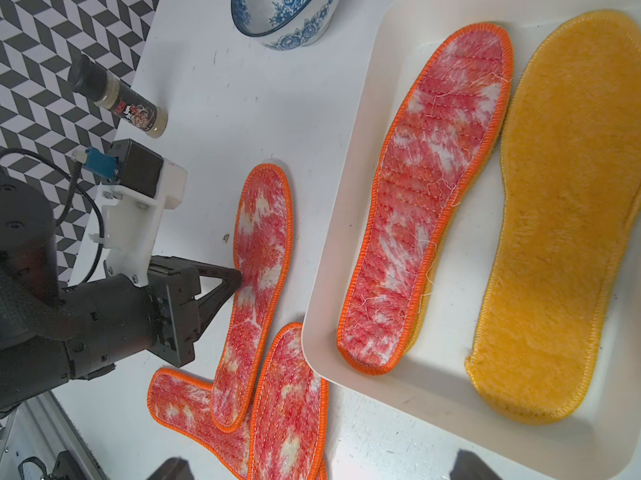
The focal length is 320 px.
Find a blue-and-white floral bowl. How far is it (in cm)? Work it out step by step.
Pixel: (260, 13)
Endpoints: (232, 17), (331, 17)
Apparent size = 331 - 232 = 99 px
Actual size ≈ 9.7 cm
Distance = focal length * actual size / apparent size = 320 * 9.7 / 99 = 31.4 cm
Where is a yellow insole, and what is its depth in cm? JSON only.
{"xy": [588, 117], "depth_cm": 19.1}
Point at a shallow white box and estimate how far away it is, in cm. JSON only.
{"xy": [582, 448], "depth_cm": 17.6}
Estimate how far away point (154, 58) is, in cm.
48.1
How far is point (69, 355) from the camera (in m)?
0.20
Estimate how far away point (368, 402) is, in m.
0.25
